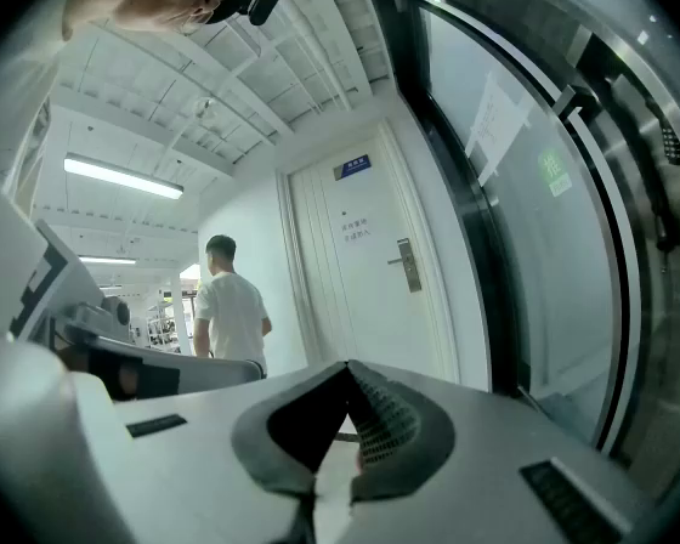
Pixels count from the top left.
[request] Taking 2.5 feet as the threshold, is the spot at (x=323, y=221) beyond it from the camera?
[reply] yes
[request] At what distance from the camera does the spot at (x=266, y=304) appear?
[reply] 5 feet
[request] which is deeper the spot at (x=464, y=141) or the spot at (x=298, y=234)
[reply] the spot at (x=298, y=234)
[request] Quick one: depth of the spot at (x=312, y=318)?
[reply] 5 feet
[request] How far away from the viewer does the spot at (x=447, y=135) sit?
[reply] 3 feet
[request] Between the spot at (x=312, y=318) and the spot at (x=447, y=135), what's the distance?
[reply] 5 feet
